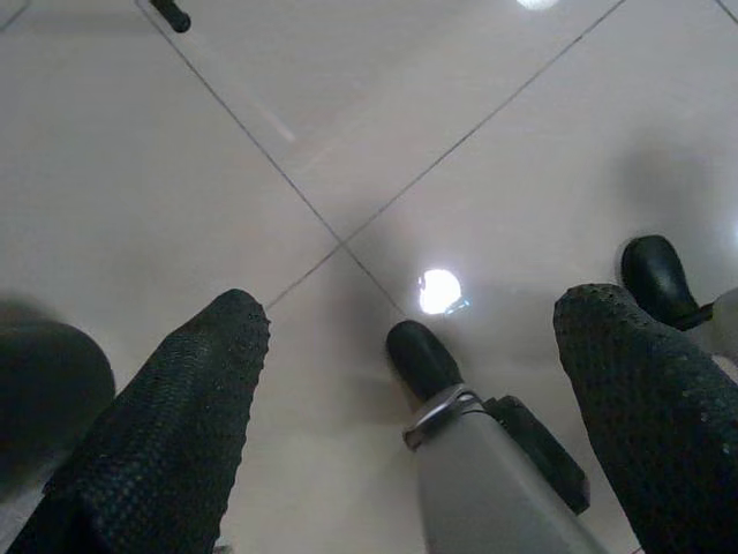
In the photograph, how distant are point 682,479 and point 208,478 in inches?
2.62

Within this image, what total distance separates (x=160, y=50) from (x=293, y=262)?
33.3 cm

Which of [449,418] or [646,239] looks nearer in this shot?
[449,418]

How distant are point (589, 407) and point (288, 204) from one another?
0.566 meters

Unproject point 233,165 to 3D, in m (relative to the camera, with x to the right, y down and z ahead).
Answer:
(-0.182, -0.155, 0.621)

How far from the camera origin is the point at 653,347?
0.230 ft

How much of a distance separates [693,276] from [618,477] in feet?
2.067

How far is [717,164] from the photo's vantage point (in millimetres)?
576

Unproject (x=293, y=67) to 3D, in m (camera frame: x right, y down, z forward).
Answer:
(-0.099, -0.281, 0.607)

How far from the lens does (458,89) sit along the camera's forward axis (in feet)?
1.926

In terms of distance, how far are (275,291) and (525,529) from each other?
49.6 centimetres

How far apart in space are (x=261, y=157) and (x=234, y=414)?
0.583 meters

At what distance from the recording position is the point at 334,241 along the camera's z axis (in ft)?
2.017

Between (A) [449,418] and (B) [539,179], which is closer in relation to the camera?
(A) [449,418]

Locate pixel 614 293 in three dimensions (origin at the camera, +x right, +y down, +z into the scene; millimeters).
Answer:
(47, 2, 88)

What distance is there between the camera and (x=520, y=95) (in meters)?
0.592

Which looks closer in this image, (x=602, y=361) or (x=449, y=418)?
(x=602, y=361)

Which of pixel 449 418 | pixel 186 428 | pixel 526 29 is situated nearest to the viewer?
pixel 186 428

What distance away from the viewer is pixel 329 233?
2.016ft

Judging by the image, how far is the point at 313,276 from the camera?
2.031 ft

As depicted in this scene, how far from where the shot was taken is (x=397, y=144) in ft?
1.967

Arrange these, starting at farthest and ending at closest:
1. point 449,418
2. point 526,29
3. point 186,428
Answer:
point 526,29 → point 449,418 → point 186,428

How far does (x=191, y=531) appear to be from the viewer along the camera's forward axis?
0.065m
